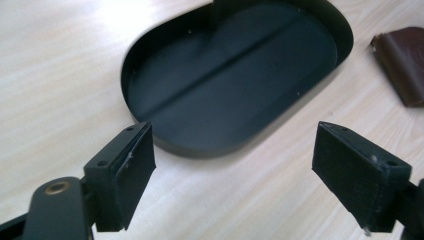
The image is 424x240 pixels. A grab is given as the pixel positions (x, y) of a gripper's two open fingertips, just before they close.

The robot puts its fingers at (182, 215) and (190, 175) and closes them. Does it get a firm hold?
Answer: No

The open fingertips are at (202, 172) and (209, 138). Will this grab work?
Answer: Yes

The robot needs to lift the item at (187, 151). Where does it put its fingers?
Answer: [[205, 141], [207, 169]]

